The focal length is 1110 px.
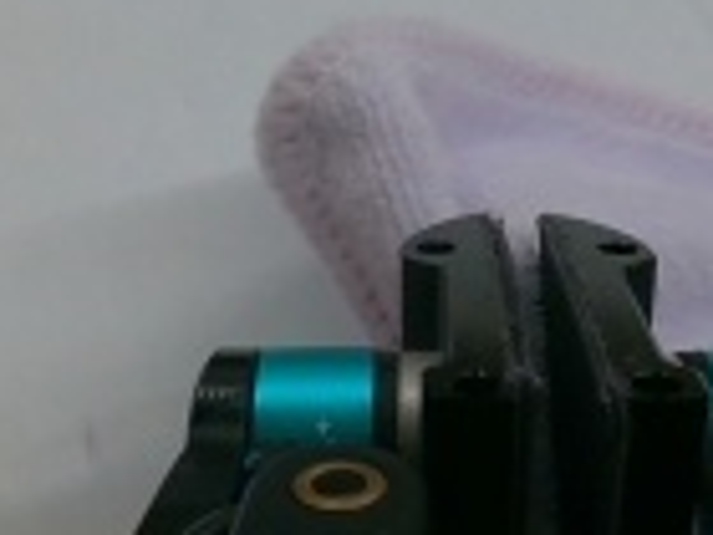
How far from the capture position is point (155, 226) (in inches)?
5.88

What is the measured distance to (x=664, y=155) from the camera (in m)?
0.17

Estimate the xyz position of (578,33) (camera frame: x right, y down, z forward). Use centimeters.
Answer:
(3.8, -4.0, 18.5)

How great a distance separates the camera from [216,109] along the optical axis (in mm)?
163

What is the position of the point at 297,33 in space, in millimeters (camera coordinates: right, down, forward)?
(-9, -37, 175)

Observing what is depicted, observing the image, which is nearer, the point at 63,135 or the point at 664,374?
the point at 664,374

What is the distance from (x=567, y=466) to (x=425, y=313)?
0.062 ft

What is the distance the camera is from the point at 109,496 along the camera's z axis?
12.7cm

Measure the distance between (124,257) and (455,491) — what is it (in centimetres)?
7.8

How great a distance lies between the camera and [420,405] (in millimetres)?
82

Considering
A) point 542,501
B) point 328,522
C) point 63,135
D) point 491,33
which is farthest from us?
point 491,33

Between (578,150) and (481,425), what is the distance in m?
0.09

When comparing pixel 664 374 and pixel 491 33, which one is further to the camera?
pixel 491 33

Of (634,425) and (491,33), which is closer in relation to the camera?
(634,425)

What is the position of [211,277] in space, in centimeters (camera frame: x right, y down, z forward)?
(-1.9, 0.1, 14.6)

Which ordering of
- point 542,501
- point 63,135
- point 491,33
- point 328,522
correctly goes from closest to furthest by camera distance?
point 328,522
point 542,501
point 63,135
point 491,33

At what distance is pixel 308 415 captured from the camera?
0.273 ft

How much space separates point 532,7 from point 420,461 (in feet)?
0.41

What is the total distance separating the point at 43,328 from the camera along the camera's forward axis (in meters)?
0.14

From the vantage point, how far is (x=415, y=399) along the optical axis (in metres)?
0.08

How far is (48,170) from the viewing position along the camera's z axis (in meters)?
0.15

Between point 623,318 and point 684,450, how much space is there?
0.01 metres
